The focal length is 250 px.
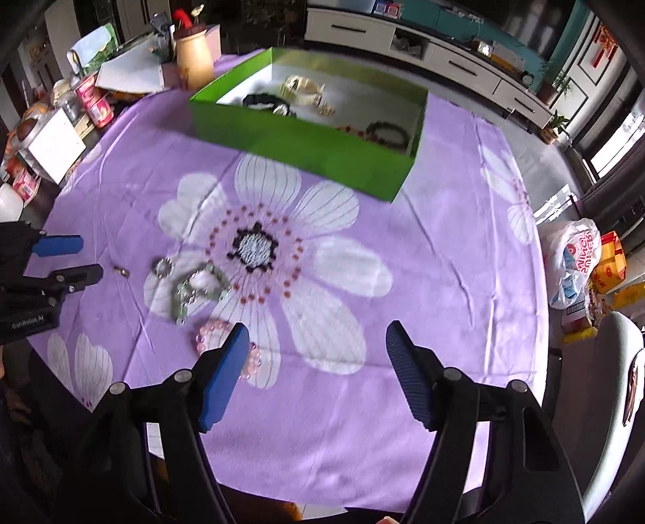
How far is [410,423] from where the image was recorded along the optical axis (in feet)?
0.606

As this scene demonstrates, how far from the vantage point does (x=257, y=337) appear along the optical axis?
207 mm

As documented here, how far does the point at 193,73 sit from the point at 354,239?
1.388 feet

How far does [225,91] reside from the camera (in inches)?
10.93

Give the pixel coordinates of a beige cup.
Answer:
(193,57)

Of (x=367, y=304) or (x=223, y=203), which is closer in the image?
(x=367, y=304)

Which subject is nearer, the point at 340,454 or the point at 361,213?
the point at 340,454

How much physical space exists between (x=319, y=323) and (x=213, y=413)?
6.10 inches

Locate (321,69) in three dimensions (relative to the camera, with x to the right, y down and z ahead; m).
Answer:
(0.004, -0.318, 0.318)

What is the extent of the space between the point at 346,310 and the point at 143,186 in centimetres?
29.4

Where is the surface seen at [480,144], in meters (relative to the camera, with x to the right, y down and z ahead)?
(0.310, -0.227, 0.362)

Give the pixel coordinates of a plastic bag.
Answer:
(574, 262)

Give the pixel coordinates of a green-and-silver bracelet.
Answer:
[193, 290]

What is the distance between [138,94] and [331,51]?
1597 mm

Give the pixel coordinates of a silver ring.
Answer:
[163, 267]

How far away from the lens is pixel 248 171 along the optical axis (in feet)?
0.903

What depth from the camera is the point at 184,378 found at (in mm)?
70

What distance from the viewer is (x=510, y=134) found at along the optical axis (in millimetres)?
1215

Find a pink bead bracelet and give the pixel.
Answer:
[203, 335]

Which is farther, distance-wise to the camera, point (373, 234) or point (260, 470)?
point (373, 234)

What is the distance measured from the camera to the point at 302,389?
192 millimetres

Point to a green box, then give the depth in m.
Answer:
(306, 149), 0.248 m

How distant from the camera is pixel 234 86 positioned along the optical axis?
28.7 centimetres
